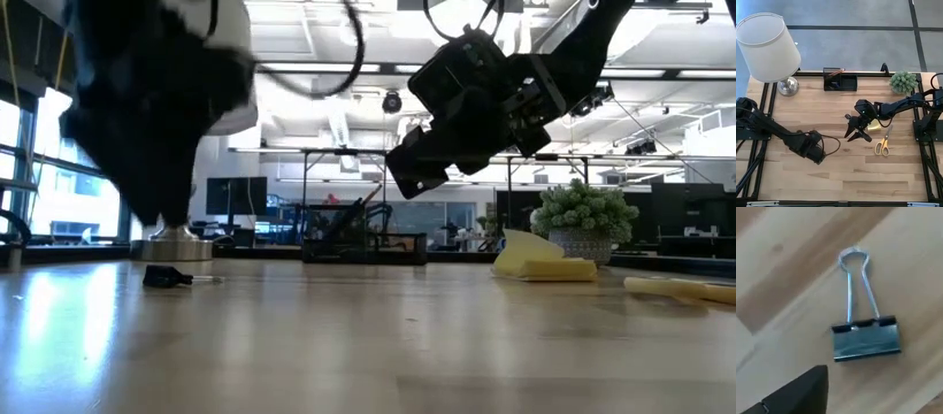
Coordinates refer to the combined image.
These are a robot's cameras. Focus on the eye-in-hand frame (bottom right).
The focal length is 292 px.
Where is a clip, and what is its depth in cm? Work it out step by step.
Position in the image: (865, 336)
Opposite edges: (852, 246), (868, 356)
Apparent span = sqrt((868 - 852)**2 + (356 - 246)**2) = 111 px
True span ~ 6.0 cm
Depth = focal length * true span / apparent span = 292 * 6.0 / 111 = 15.8 cm
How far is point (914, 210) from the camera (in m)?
0.15
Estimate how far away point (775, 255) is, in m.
0.16
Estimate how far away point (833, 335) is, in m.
0.16
